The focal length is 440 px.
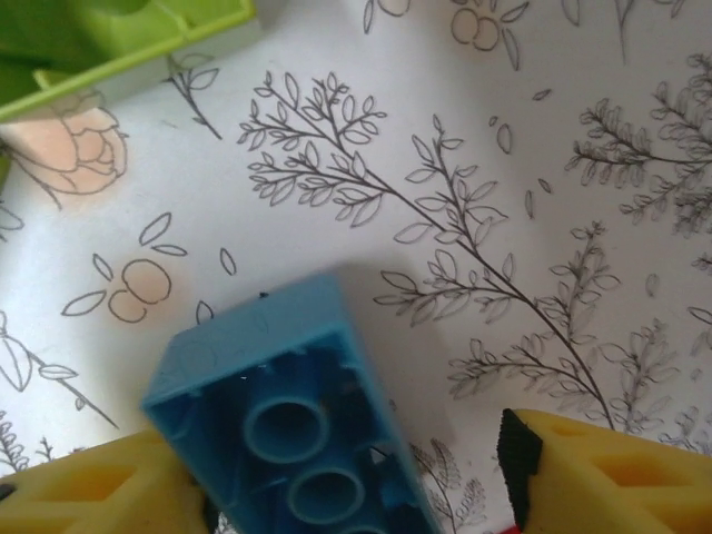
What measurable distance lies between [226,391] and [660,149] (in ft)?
0.305

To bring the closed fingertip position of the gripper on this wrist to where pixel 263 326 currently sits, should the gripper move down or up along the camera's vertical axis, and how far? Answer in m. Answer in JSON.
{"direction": "up", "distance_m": 0.026}

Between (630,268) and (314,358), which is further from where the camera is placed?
(630,268)

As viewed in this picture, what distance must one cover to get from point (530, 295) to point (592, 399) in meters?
0.036

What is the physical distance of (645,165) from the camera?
8.5 centimetres

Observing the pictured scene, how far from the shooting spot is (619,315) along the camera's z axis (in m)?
0.098

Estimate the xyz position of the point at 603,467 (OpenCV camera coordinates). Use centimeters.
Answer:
(4.0, 3.3, 7.0)

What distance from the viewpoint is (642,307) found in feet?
0.321

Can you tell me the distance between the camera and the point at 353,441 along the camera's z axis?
79mm

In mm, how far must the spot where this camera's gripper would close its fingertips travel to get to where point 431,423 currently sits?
17

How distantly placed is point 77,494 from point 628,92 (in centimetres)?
11.6

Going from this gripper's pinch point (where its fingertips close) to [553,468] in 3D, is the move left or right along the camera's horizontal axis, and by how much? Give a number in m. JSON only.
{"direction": "right", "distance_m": 0.030}

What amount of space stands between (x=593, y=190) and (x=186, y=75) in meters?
0.077

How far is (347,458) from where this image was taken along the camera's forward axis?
0.248ft

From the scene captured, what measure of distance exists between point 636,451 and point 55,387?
0.345 feet

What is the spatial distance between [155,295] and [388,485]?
6.0cm

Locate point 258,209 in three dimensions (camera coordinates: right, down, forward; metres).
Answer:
(-0.018, -0.010, 0.077)

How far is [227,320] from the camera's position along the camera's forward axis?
79 mm

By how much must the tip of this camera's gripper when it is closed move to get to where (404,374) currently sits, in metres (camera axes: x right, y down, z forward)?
(0.009, -0.012, 0.001)

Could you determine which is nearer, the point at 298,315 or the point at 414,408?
the point at 298,315

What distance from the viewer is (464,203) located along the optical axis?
0.082m

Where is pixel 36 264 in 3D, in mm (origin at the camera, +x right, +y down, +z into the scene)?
(-56, 0, 74)

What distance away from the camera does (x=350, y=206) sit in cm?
7.9

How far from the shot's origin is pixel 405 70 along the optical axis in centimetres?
7.2

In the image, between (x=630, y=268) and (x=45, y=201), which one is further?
(x=630, y=268)
